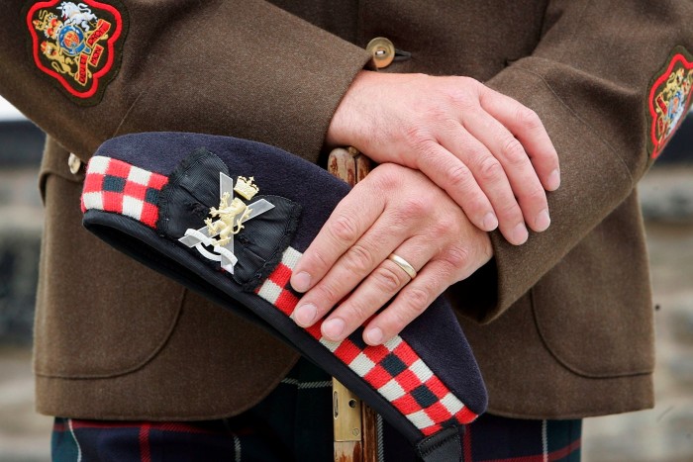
Query: How long is the red embroidered shoulder badge near x=669, y=99 from one end to the other?
Result: 0.090 m or so.
Query: What's the distance between the silver saltire cross near x=209, y=235 and the red embroidered shoulder badge near x=669, y=99?
Result: approx 0.404 m
Query: Where along the depth axis is the silver saltire cross, counting from the camera?
Result: I'd estimate 0.875 m.
